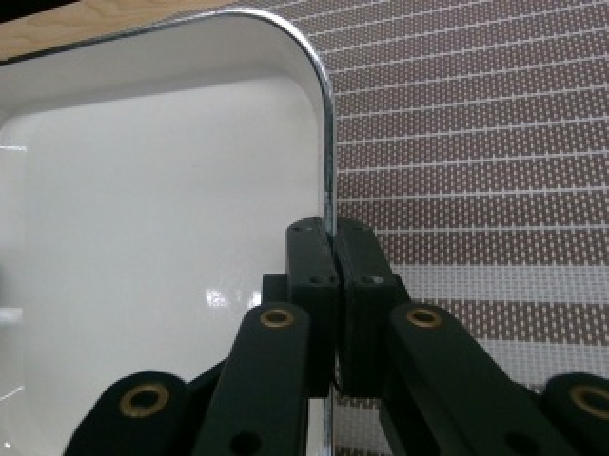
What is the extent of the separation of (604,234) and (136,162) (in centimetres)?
15.6

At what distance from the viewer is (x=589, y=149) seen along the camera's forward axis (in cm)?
13.4

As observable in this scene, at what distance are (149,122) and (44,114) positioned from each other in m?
0.053

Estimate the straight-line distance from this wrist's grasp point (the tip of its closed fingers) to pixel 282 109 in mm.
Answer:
48

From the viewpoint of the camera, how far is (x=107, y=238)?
154 millimetres

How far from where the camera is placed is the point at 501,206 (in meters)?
0.136

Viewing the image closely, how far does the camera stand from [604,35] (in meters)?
0.147

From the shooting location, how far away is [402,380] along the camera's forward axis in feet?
0.229

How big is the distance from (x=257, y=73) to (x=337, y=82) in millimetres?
55

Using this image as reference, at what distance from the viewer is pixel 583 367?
0.112 meters

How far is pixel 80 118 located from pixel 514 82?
16.7 centimetres

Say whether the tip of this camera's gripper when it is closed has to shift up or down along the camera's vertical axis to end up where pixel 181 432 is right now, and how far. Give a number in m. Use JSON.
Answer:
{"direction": "down", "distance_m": 0.019}

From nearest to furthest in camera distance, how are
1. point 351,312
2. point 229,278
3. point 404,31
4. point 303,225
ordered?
1. point 351,312
2. point 303,225
3. point 229,278
4. point 404,31

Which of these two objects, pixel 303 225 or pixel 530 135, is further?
pixel 530 135

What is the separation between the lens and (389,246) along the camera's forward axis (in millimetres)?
143

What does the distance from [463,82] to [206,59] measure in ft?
0.314

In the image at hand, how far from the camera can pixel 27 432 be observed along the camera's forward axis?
15.6cm

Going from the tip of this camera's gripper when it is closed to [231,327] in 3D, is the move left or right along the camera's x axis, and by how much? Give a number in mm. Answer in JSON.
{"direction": "left", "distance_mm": 28}

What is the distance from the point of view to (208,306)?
13.1cm

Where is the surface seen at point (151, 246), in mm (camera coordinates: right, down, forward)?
(-55, 6, 146)

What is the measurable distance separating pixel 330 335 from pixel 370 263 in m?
0.016

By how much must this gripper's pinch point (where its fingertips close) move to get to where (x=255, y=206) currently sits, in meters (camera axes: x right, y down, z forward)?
(-0.021, -0.013, 0.016)

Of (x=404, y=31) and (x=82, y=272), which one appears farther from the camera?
(x=404, y=31)

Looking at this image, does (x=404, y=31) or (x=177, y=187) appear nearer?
(x=177, y=187)

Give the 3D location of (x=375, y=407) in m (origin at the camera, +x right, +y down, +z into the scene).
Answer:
(0.021, 0.054, 0.124)

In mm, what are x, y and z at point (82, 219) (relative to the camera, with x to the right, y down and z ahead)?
(-87, -3, 159)

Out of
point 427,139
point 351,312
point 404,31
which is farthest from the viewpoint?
point 404,31
